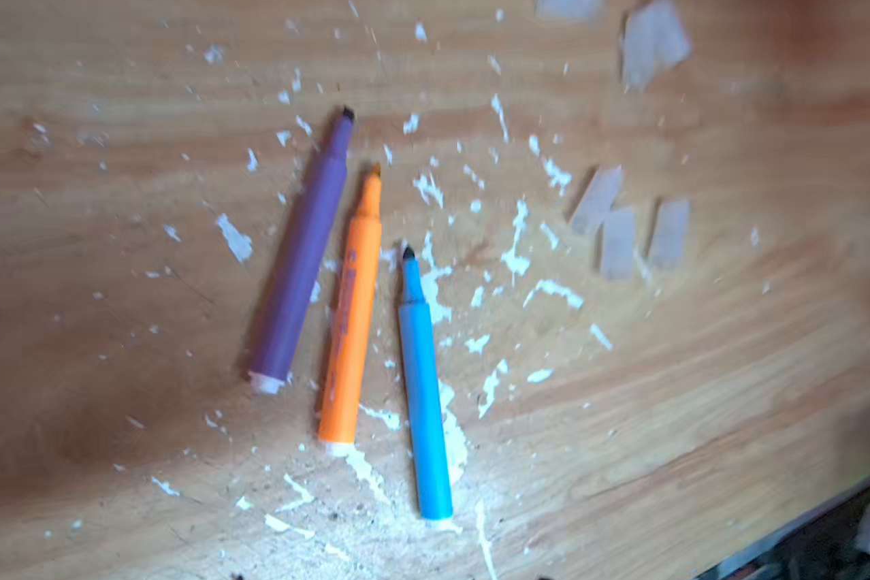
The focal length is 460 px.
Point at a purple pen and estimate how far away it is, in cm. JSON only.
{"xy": [299, 262], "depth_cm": 19.5}
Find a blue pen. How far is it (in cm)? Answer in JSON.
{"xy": [413, 313], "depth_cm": 21.3}
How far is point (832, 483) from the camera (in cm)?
32.4
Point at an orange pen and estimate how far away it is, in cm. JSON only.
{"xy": [340, 404], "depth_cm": 19.7}
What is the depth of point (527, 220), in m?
0.25
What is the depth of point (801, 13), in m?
0.33
